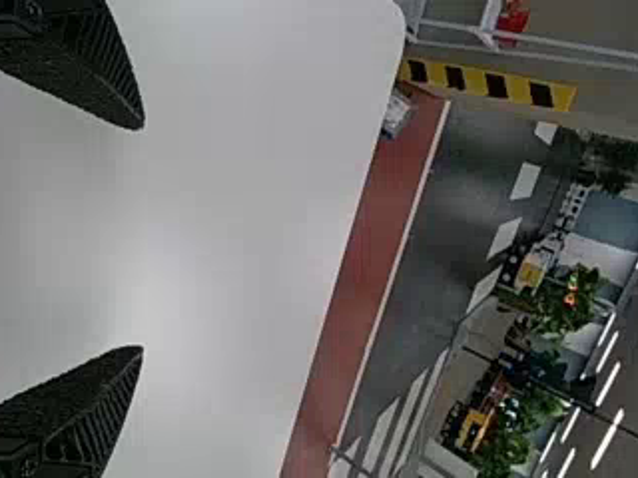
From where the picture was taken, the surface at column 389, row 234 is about 2.87 m away.
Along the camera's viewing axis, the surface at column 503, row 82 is 1.87 m out.
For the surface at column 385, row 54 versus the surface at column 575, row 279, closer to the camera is the surface at column 385, row 54.
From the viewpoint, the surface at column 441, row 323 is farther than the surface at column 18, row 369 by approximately 5.00 m.
